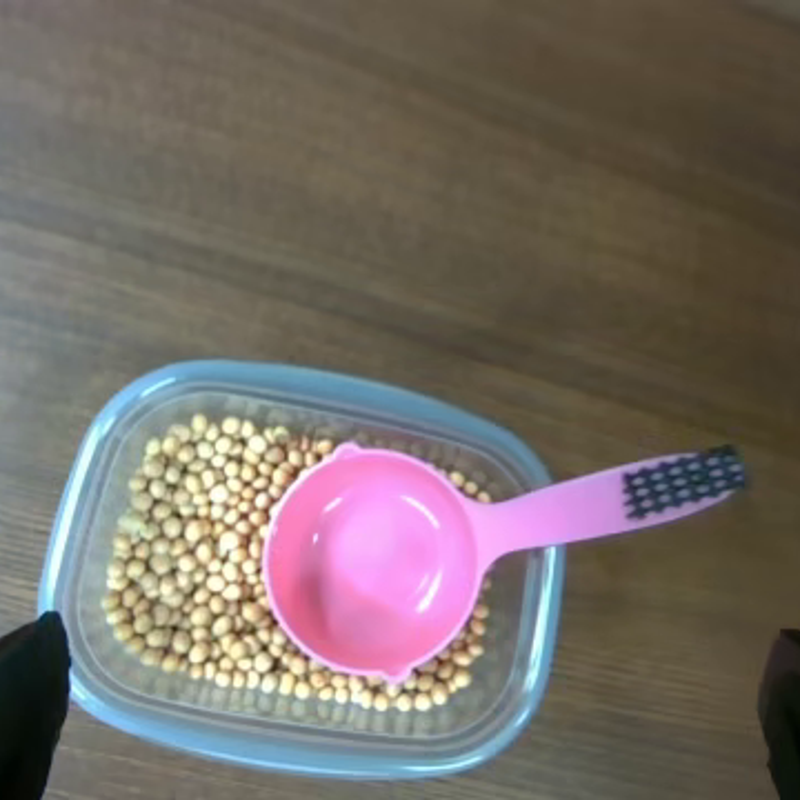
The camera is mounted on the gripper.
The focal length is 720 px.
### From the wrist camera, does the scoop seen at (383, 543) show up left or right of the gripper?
The scoop seen at (383, 543)? left.

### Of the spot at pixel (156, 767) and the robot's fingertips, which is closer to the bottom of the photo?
The spot at pixel (156, 767) is nearer the bottom of the photo than the robot's fingertips.

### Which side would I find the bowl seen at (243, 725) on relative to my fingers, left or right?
Left!

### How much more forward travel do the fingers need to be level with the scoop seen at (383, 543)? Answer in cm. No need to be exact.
15 cm in the pointing direction.

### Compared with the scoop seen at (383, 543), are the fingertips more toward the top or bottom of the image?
The fingertips are nearer the bottom of the image than the scoop seen at (383, 543).

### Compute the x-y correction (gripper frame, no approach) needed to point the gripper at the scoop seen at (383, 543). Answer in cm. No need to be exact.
It's 1 cm left and 9 cm down in the gripper's frame.

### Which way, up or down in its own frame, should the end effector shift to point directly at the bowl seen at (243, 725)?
In the gripper's frame, the vertical direction toward the bowl seen at (243, 725) is down.

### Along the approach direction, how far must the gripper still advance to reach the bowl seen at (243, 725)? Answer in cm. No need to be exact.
8 cm or so.

